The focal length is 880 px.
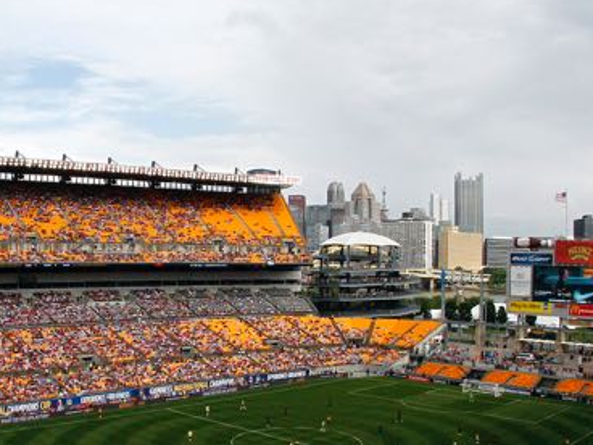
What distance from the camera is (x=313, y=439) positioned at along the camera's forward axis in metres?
52.1

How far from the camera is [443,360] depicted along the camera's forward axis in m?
79.2

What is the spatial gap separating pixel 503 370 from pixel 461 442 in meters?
24.3

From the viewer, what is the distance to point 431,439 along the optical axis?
5330 cm

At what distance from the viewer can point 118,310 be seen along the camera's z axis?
77106 millimetres

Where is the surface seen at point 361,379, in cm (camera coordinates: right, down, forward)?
(554, 1354, 7539)

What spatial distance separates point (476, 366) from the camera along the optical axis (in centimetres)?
7711

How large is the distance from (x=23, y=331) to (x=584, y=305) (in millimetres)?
44936

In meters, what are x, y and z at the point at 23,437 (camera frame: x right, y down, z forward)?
(-16.30, 12.86, 50.17)

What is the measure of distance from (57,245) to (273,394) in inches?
985

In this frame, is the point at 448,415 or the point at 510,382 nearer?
the point at 448,415

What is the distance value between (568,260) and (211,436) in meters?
35.7

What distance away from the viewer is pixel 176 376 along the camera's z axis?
66922 millimetres

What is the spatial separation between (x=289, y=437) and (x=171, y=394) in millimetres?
14963

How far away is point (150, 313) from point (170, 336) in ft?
16.8

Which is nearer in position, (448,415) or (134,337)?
(448,415)

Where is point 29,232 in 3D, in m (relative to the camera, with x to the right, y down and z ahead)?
(-24.11, 0.91, 77.32)

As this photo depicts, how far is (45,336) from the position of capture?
6807 centimetres

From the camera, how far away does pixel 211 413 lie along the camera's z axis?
5891 centimetres

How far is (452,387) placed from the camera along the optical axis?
72.7 m
